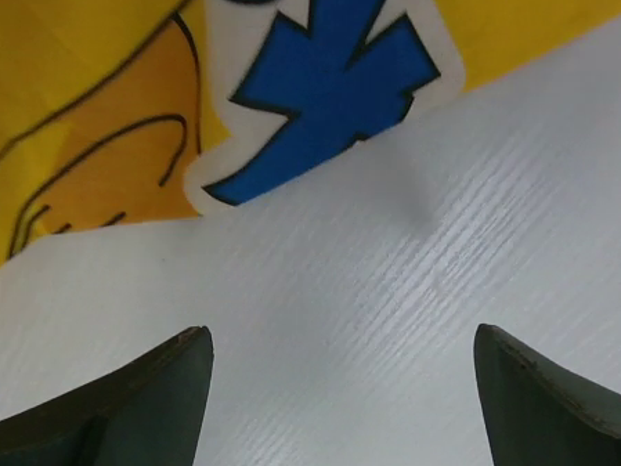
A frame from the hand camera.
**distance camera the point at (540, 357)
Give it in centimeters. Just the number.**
11.2

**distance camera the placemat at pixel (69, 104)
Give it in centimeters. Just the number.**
15.6

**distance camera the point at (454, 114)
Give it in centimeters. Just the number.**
15.7

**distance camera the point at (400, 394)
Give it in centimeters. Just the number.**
20.1

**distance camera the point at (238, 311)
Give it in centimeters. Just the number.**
18.7

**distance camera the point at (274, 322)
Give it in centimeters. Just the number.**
18.9

